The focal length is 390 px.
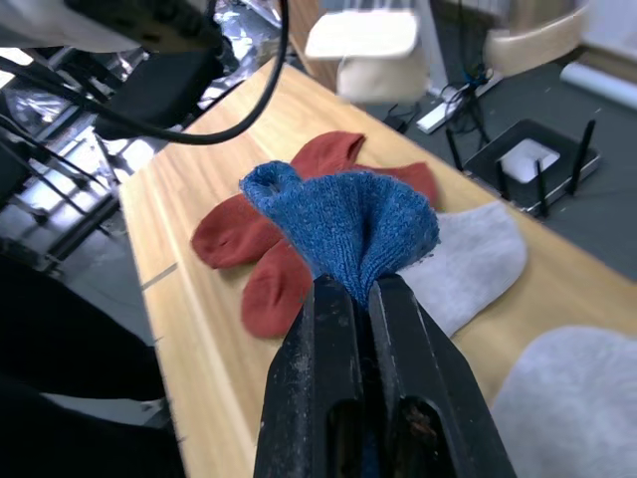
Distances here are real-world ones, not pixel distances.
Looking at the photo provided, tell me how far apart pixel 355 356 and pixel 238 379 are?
24.7 cm

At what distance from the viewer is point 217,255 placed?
0.354m

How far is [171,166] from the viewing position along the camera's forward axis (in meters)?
0.494

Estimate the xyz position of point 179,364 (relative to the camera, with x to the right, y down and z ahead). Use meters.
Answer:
(-0.116, 0.106, 0.320)

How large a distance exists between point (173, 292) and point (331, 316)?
336 millimetres

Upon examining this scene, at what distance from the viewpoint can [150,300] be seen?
384 millimetres

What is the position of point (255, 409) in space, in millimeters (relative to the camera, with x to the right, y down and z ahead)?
(-44, 119, 267)

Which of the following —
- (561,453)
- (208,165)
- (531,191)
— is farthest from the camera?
(531,191)

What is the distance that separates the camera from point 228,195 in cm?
41.4

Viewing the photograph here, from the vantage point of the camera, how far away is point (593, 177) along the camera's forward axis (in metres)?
0.927

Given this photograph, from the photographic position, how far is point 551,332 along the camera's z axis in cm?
20.5

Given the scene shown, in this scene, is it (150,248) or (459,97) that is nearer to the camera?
(150,248)

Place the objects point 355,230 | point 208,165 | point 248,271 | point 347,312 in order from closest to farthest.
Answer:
point 347,312 → point 355,230 → point 248,271 → point 208,165

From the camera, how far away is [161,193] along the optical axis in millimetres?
474

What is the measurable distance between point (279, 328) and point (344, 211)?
8.01 inches

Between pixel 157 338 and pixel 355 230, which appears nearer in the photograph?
pixel 355 230

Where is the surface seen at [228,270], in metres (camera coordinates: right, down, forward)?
(-0.083, 0.030, 0.353)

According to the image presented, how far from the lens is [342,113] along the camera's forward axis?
410 millimetres

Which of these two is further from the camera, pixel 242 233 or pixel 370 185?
pixel 242 233

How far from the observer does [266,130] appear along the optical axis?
0.456 metres

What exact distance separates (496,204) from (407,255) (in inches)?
7.57

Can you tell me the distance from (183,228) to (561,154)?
36.32 inches

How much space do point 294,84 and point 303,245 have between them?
434 mm
